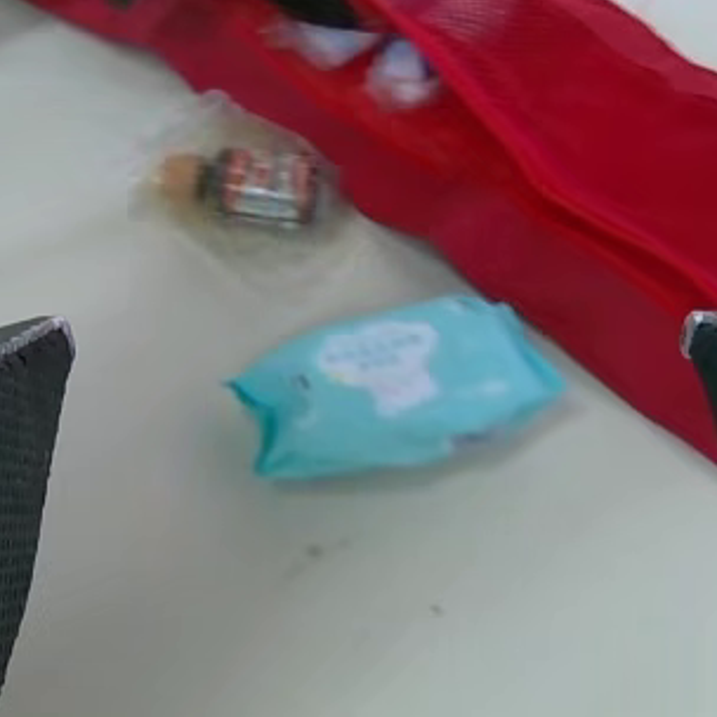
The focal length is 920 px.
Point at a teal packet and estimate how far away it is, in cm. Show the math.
Location: (411, 385)
Edges: (258, 422), (538, 356)
Size in pixels = sqrt((538 - 258)^2 + (422 - 356)^2) = 288 px
True size: about 9.5 cm
Distance from the camera = focal length * true size / size in pixels = 920 * 9.5 / 288 = 30.3 cm
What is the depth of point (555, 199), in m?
0.344
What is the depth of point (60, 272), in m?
0.330
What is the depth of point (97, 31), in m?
0.410
